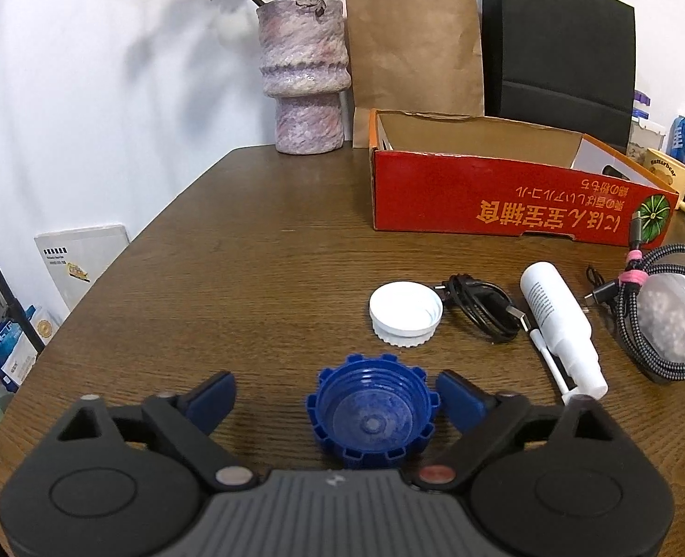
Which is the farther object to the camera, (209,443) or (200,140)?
(200,140)

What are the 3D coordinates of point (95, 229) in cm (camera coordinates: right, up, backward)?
(-64.2, 13.4, -73.2)

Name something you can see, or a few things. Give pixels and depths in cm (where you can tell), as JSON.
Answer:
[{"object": "white spray bottle", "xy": [559, 325], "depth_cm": 16.1}, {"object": "black cable", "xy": [483, 304]}, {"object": "white cap", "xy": [406, 314], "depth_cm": 18.5}, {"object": "blue ribbed cap", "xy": [371, 418], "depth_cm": 14.2}]

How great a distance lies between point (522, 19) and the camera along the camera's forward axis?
0.341 metres

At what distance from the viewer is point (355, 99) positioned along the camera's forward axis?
0.501 meters

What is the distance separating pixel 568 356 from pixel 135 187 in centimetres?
82.5

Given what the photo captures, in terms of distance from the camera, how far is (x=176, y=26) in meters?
0.466

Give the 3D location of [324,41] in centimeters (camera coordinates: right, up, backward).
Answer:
(-2.4, 32.6, -39.6)

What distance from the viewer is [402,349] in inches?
7.31

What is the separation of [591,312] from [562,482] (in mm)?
202

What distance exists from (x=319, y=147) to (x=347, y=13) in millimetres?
235

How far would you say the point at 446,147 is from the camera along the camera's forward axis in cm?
45.5

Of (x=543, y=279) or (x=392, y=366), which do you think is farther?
(x=543, y=279)

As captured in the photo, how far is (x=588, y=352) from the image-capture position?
143 millimetres

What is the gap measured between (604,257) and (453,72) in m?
0.351

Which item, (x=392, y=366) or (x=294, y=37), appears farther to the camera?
(x=294, y=37)

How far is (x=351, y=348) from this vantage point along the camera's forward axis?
0.189m

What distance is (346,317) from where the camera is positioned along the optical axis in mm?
211
